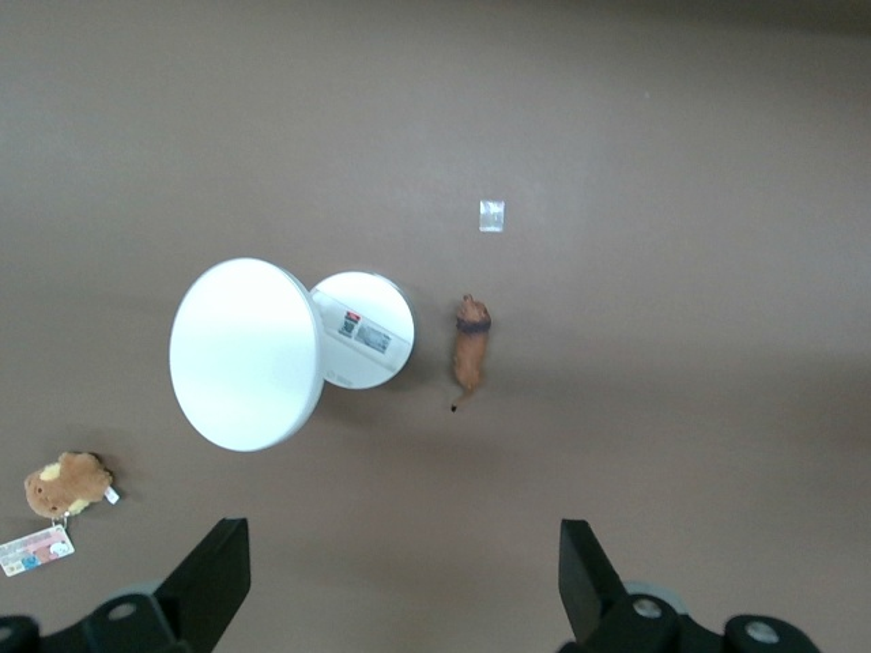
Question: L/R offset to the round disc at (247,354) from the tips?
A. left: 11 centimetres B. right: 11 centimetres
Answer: A

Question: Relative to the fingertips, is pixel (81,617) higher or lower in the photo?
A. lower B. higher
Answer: A

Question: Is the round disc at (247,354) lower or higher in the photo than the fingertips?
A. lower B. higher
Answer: B

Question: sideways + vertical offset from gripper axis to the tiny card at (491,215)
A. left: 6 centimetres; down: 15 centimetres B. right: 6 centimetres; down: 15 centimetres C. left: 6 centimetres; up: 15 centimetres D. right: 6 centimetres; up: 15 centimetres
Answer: D

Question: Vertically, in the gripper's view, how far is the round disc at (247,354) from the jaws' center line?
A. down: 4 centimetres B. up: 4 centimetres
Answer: B

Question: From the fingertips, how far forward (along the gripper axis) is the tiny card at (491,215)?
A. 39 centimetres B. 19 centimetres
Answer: A

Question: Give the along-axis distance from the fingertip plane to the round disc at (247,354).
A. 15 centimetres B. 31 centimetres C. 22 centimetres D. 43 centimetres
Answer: A

